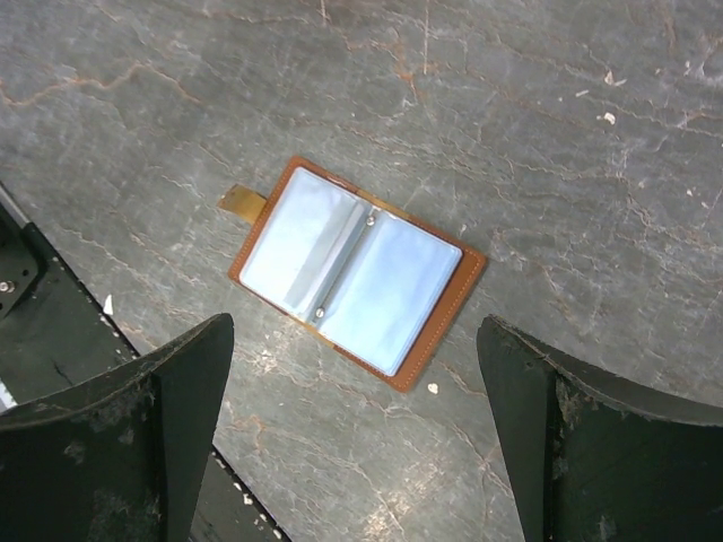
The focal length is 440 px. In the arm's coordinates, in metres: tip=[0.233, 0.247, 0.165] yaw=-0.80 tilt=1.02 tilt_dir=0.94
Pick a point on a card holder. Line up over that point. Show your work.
Card holder: at (375, 281)
Going straight down, the gripper lands at: (413, 323)
Offset right in the image: about -0.026 m
Offset up in the image: about 0.028 m
Image right, in the arm's axes = (cos(yaw), sin(yaw)) = (cos(-0.80), sin(-0.80)) = (0.697, -0.717)
Image up, in the arm's axes = (-sin(yaw), cos(yaw)) = (0.717, 0.697)
Move = offset right * image right + offset up * image up = -0.026 * (0.697, -0.717) + 0.028 * (0.717, 0.697) = (0.002, 0.038) m
New position = tip + move = (0.233, 0.247) + (0.002, 0.038) = (0.235, 0.285) m
Length of the move = sqrt(0.002^2 + 0.038^2) = 0.038 m
Lined up before the move (within 0.02 m)? 0.038 >= 0.02, so no
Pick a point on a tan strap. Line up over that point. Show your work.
Tan strap: at (242, 202)
Going straight down, the gripper lands at: (413, 323)
Offset right in the image: about -0.127 m
Offset up in the image: about 0.091 m
Image right, in the arm's axes = (cos(yaw), sin(yaw)) = (cos(-0.80), sin(-0.80)) = (0.697, -0.717)
Image up, in the arm's axes = (-sin(yaw), cos(yaw)) = (0.717, 0.697)
Move = offset right * image right + offset up * image up = -0.127 * (0.697, -0.717) + 0.091 * (0.717, 0.697) = (-0.023, 0.154) m
New position = tip + move = (0.233, 0.247) + (-0.023, 0.154) = (0.210, 0.401) m
Length of the move = sqrt((-0.023)^2 + 0.154^2) = 0.156 m
Lined up before the move (within 0.02 m)? 0.156 >= 0.02, so no
